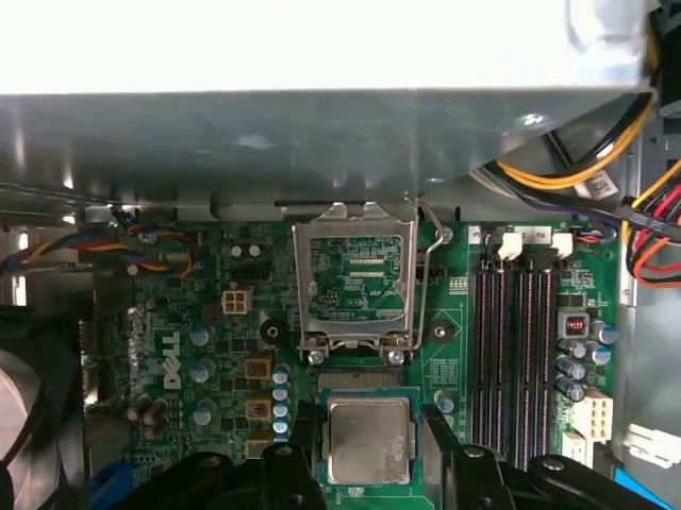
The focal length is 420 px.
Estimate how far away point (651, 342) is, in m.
0.203
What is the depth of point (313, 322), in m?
0.181
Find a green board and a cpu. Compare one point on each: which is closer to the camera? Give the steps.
Green board: pixel (203, 320), depth ≈ 18.4 cm
Cpu: pixel (369, 440), depth ≈ 15.6 cm
Comparison: 15.6 < 18.4
Answer: cpu
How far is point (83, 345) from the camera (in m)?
0.183
